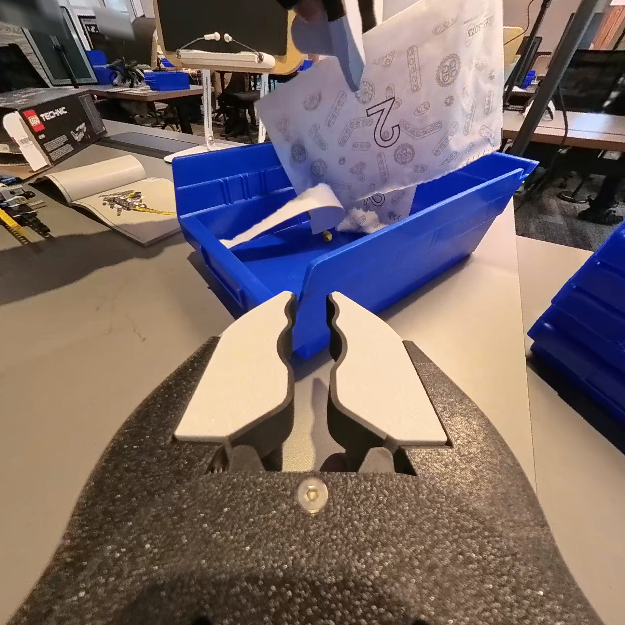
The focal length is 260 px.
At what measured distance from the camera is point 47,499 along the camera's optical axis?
14.5cm

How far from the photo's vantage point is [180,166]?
248mm

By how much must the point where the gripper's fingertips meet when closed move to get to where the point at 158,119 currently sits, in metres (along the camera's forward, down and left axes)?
(3.400, -2.598, 2.078)

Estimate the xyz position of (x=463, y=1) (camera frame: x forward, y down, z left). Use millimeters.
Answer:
(197, -234, -113)

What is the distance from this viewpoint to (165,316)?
9.60 inches

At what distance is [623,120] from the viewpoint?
4.668ft

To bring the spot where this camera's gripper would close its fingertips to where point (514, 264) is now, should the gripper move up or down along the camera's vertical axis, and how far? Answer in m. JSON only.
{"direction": "up", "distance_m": 0.048}

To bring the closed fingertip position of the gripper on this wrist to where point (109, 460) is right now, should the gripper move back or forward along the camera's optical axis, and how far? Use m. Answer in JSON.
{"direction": "back", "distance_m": 0.086}

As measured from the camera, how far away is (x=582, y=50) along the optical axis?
83.42 inches

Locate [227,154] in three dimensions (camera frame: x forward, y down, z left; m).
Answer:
(0.266, -0.161, 0.086)

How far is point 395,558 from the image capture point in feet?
0.139

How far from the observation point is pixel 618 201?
2507 millimetres

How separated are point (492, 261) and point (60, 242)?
1.752ft

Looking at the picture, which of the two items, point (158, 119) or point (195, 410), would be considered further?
point (158, 119)

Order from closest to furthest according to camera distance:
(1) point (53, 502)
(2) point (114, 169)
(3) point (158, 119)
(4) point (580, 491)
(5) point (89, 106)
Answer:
(1) point (53, 502) → (4) point (580, 491) → (2) point (114, 169) → (5) point (89, 106) → (3) point (158, 119)

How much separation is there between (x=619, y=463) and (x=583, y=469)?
0.037 meters

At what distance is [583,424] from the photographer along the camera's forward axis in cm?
26.2

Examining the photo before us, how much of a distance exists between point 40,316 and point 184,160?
0.196m

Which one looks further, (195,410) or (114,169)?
(114,169)

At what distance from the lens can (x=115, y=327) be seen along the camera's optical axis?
0.233 metres

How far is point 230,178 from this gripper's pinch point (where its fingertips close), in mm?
208

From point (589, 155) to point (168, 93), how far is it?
272.3 centimetres

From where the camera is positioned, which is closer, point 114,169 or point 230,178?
point 230,178

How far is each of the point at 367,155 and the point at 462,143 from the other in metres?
0.092

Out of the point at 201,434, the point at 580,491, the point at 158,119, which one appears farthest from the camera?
the point at 158,119

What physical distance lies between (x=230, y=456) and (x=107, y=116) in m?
3.037

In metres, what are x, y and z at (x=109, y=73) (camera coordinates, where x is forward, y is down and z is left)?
(2.272, -2.075, 1.759)
